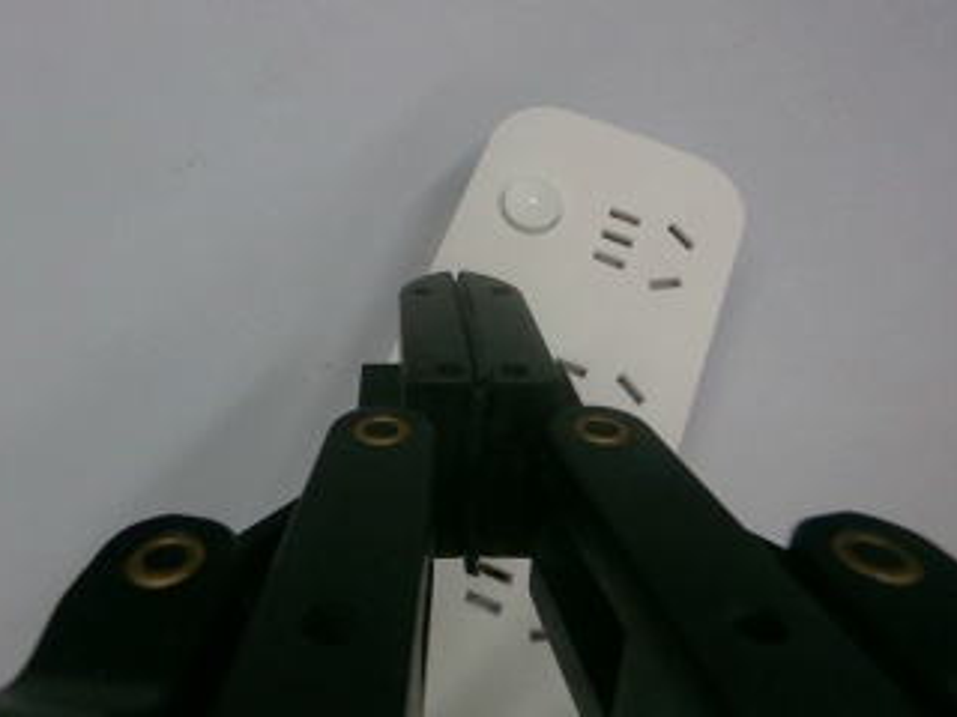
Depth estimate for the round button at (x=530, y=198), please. 164 millimetres
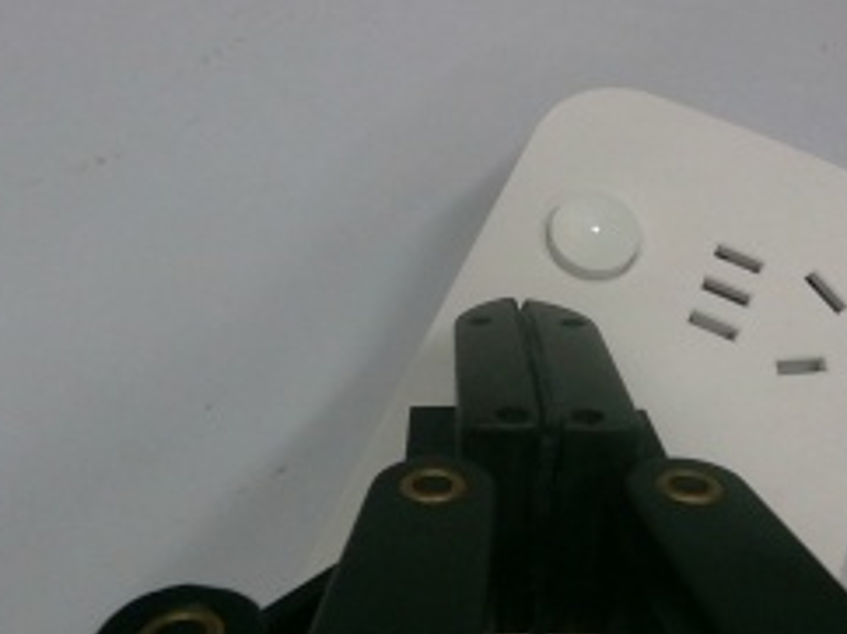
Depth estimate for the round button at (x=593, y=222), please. 122 millimetres
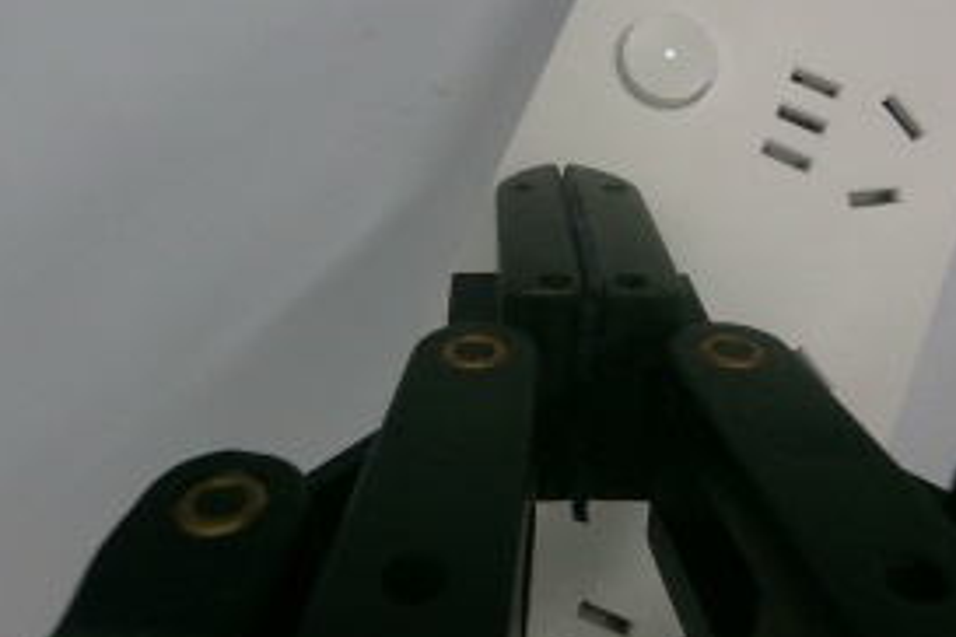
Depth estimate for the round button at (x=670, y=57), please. 118 millimetres
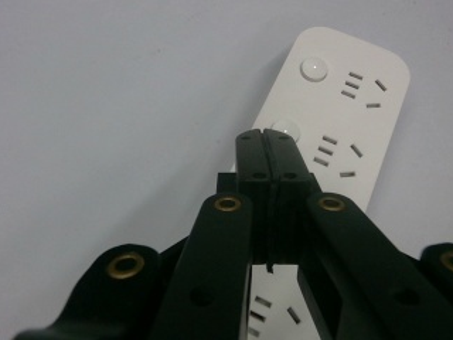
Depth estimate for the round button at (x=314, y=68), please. 171 millimetres
